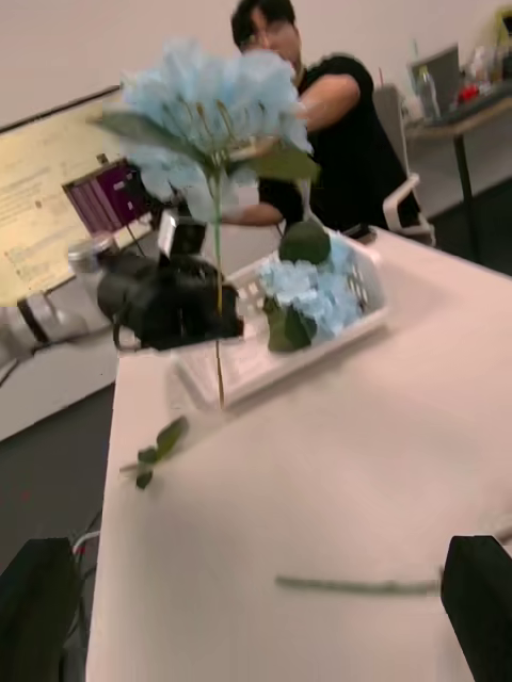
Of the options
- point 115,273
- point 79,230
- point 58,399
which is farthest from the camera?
point 58,399

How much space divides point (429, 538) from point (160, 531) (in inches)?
12.87

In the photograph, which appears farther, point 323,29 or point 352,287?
point 323,29

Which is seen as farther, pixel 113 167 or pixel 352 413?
pixel 113 167

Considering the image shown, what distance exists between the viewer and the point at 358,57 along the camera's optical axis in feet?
6.954

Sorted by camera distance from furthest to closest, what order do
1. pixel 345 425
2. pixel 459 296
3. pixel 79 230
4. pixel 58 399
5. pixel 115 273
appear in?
pixel 58 399, pixel 79 230, pixel 459 296, pixel 345 425, pixel 115 273

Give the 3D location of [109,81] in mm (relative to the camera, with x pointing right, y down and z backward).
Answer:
(-666, -1233, -1956)

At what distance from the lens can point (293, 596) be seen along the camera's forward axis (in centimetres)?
40.2

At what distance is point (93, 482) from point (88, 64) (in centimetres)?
194.4

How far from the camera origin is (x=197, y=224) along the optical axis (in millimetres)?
420

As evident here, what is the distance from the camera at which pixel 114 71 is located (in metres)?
1.946

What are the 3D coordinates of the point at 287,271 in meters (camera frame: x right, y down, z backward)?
(0.061, -0.118, -0.692)

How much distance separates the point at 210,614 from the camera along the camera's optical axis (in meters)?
0.422

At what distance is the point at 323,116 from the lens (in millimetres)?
1102

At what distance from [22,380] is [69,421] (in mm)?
360

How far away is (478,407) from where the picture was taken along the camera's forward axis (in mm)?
489

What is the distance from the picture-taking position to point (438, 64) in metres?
1.797

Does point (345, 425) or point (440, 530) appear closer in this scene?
point (440, 530)

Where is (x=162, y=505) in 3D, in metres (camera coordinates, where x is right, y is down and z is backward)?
(-0.121, 0.226, -0.576)

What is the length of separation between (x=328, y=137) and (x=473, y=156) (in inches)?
73.42

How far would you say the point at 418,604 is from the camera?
0.353 metres

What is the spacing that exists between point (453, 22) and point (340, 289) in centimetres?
234.4

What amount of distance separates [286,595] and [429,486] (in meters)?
0.182
